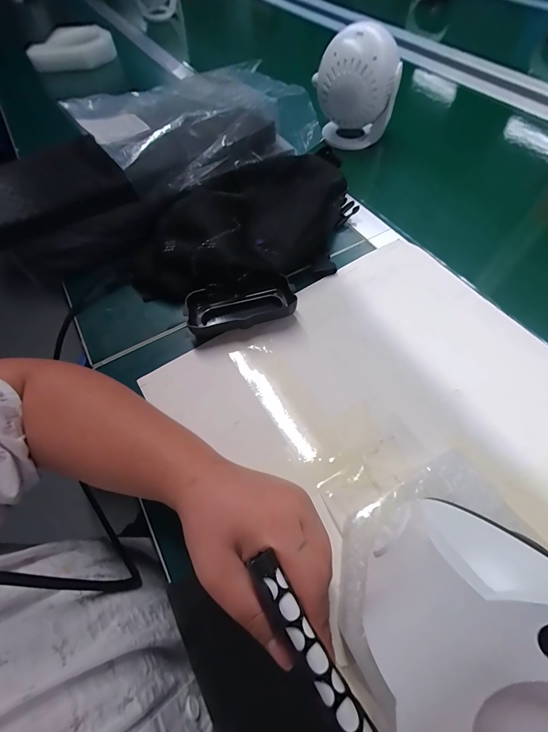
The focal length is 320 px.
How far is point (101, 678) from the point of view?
17.4 cm

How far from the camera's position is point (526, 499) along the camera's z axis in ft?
0.80

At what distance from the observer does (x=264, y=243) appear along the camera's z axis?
1.156 feet

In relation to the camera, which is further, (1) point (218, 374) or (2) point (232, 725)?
(1) point (218, 374)

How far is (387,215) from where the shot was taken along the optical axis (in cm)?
64.7

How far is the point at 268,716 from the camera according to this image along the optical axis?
20.8cm

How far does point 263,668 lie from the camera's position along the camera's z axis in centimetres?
22.2

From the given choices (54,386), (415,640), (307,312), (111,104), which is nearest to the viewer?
(415,640)

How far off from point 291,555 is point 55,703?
0.13 m

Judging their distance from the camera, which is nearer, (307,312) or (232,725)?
(232,725)

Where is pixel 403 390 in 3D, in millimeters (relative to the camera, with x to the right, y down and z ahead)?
(122, 23, 301)

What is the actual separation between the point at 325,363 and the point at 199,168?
0.878ft

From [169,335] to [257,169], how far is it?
24.1cm

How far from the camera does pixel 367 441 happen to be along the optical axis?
0.896ft

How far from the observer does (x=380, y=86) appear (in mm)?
435

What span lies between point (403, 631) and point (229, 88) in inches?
21.56

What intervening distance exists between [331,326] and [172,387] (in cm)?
17.2

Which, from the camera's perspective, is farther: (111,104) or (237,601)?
(111,104)

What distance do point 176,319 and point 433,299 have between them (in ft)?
0.92

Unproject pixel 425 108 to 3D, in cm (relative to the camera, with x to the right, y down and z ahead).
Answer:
(24.3, -41.0, 51.0)

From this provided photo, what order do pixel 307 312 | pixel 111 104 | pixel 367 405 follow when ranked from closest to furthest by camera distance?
pixel 367 405 → pixel 307 312 → pixel 111 104

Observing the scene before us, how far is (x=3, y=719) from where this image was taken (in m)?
0.14

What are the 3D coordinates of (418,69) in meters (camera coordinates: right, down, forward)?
(0.211, -0.434, 0.468)
